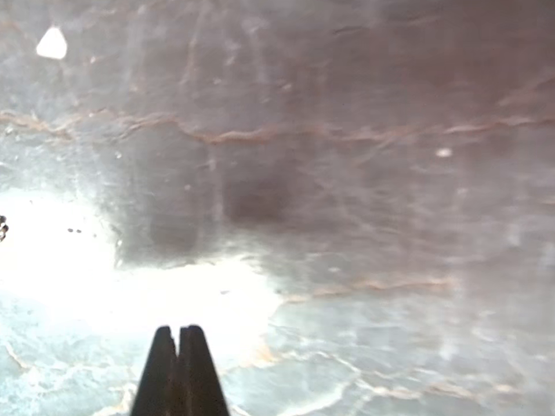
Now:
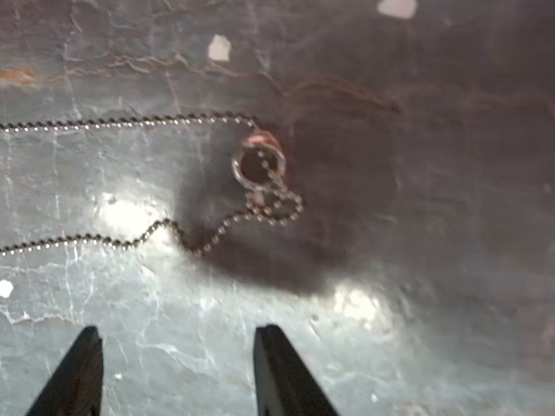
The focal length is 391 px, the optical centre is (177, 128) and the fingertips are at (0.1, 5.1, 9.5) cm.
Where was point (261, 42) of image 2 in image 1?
out of view
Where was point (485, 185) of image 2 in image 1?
[144, 191]
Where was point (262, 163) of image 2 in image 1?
out of view
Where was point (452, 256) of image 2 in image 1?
[133, 253]
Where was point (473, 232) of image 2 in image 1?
[144, 230]
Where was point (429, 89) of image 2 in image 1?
[89, 116]
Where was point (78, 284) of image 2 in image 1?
out of view
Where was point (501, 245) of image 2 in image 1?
[165, 238]
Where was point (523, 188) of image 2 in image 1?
[172, 190]
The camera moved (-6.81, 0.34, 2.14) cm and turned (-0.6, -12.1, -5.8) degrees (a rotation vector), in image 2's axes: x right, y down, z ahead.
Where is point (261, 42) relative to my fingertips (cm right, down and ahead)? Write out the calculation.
Same point in image 1: out of view, so can't triangulate
Depth ≈ 11.2 cm
Right of the camera ≈ 2.4 cm
Down from the camera ≈ -2.3 cm
Offset = (right, down, depth) - fingertips = (2.4, -2.3, 11.2) - (0.1, 5.1, 9.5) = (2.3, -7.4, 1.7) cm
Is that point where the fingertips would close? no
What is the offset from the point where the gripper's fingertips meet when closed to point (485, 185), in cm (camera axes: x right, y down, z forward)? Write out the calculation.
Same point in image 1: (144, 191)
Lens distortion: small
Without the rotation = (144, 191) rotated by (0.6, 12.1, 5.8) degrees = (221, 188)
Parallax in x = 221 - 485 = -264 px
Pixels from centre = 221 - 177 = 44 px
Depth = (focal length × move right - pixels from centre × move ahead) / parallax = (391 × (-6.81) - 44 × 2.14) / (-264) = (-2662.71 - 94.16) / (-264) = -2756.87 / (-264) = 10.4 cm
Right of the camera = (x - centre x) × depth / focal length = (485 - 177) × 10.4 / 391 = 8.2 cm
Down from the camera = (y - centre y) × depth / focal length = (185 - 128) × 10.4 / 391 = 1.5 cm
Offset = (right, down, depth) - fingertips = (8.2, 1.5, 10.4) - (0.1, 5.1, 9.5) = (8.1, -3.6, 0.9) cm
Is that point where the fingertips would close? no
